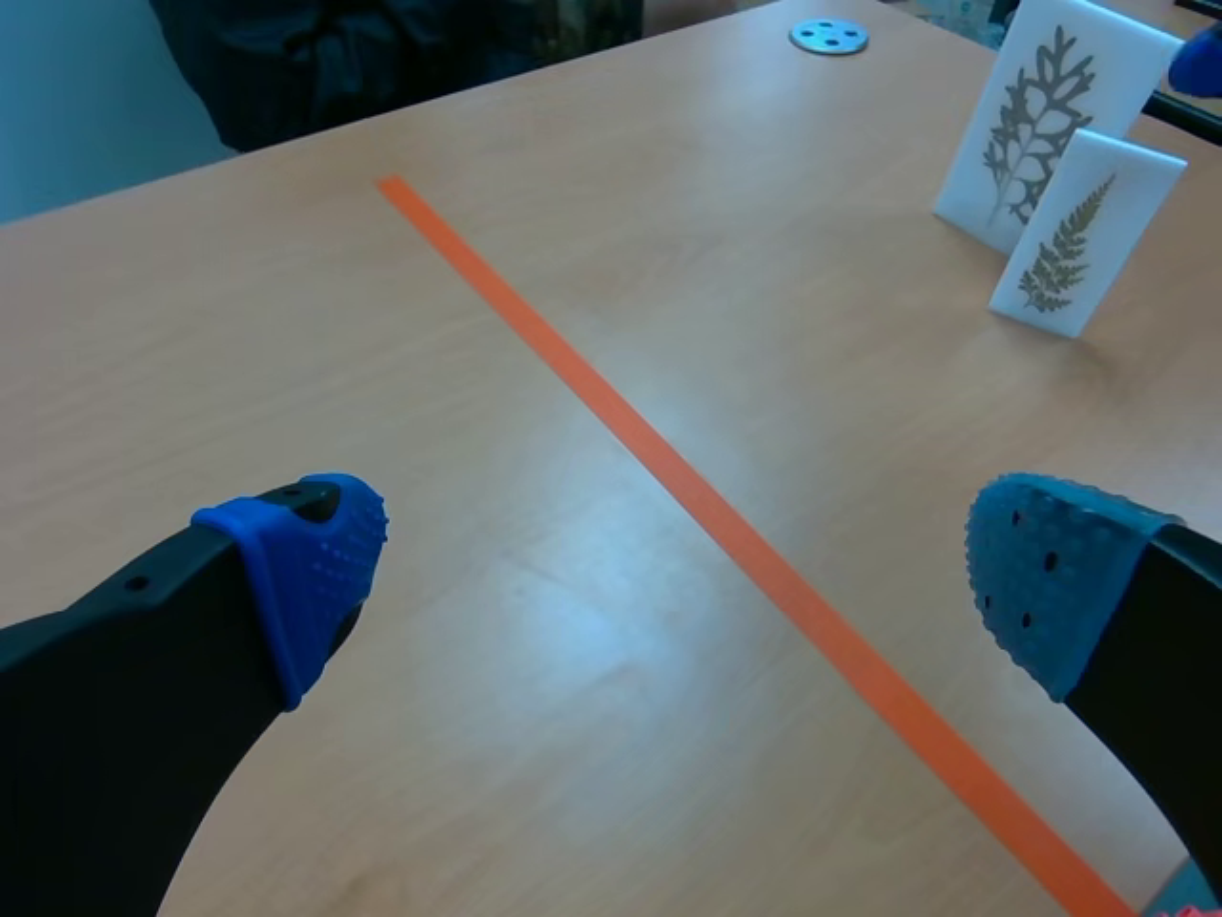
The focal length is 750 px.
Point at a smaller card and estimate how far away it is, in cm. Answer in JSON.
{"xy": [1089, 230], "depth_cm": 41.8}
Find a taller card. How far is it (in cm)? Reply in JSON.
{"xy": [1041, 115], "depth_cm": 44.9}
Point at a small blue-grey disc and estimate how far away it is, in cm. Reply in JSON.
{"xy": [825, 35], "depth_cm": 72.8}
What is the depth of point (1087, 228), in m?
0.418
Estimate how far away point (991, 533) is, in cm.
10.5
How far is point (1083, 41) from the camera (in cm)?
41.3
